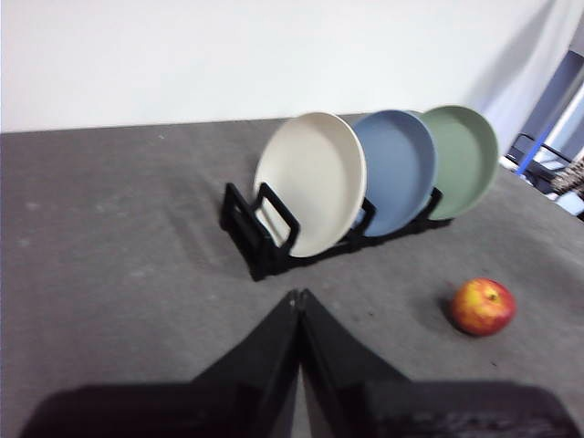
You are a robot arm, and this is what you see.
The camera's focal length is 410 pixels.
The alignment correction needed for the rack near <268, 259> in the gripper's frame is 4.0 cm to the left and 17.1 cm down.
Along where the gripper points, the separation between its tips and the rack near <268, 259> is 38.4 cm.
